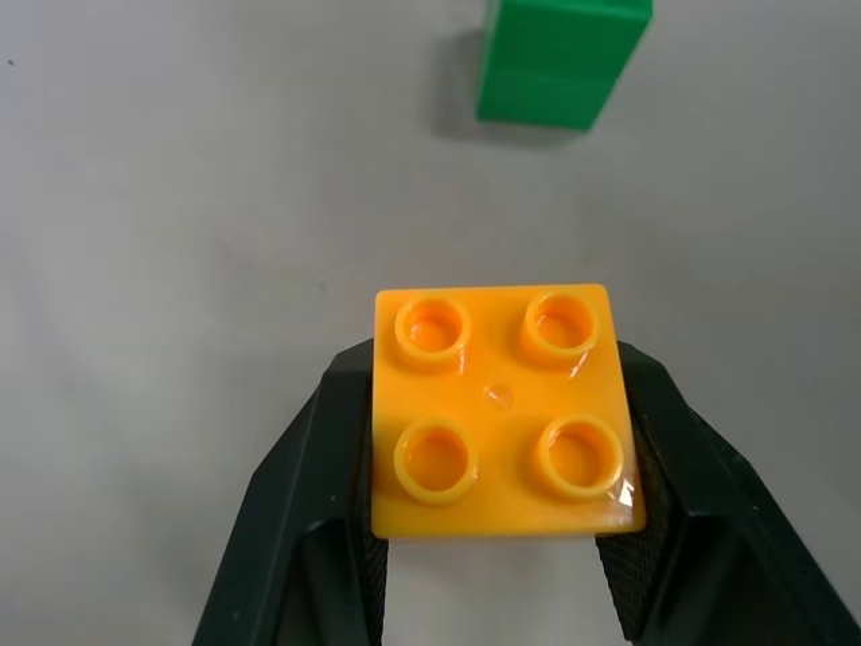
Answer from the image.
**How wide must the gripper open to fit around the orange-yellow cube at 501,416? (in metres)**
about 0.03 metres

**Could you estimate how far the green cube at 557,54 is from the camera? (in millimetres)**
about 133 millimetres

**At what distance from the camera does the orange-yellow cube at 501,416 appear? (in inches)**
about 3 inches

